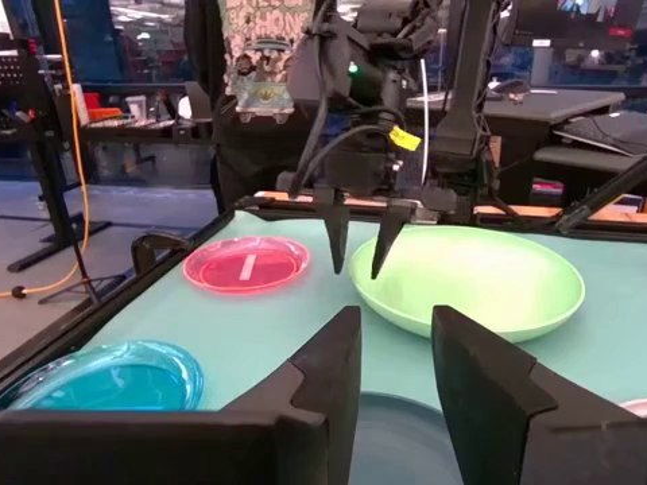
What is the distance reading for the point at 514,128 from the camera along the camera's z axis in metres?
0.940

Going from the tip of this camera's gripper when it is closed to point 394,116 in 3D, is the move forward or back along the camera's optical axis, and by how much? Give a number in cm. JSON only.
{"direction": "forward", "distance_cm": 27.5}

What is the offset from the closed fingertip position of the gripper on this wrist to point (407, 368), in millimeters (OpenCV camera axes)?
(56, 90, 269)

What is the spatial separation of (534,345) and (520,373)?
14.85 inches

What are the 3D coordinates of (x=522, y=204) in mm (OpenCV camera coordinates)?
(460, -89, 979)

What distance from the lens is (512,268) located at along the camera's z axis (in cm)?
51.6

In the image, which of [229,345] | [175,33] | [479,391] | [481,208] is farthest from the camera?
[175,33]

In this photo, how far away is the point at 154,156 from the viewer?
3.569m

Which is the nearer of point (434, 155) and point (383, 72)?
point (383, 72)

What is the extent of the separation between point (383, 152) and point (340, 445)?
0.319 meters

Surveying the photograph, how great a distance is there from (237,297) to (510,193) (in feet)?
2.455

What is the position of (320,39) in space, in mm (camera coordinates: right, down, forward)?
(-2, -167, 361)

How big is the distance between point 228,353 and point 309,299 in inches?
4.49

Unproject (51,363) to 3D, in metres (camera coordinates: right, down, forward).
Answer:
(-0.228, 0.102, 0.381)

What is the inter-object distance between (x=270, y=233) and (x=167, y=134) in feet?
5.034

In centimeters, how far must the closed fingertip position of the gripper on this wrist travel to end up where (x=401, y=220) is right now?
31.5

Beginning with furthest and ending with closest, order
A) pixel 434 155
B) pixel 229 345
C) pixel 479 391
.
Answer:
1. pixel 434 155
2. pixel 229 345
3. pixel 479 391

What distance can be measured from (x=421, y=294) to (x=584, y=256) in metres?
0.250

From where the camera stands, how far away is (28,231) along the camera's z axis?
3030mm

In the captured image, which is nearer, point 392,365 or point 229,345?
point 392,365

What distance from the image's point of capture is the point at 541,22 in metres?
1.024

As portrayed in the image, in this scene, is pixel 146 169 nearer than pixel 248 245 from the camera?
No

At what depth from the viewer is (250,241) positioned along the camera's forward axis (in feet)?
2.047

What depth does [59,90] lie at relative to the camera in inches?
80.15

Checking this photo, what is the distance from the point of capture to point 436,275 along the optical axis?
527 mm

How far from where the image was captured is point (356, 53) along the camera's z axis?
0.356 meters

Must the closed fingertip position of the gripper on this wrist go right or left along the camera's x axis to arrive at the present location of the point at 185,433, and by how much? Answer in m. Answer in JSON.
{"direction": "left", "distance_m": 0.029}
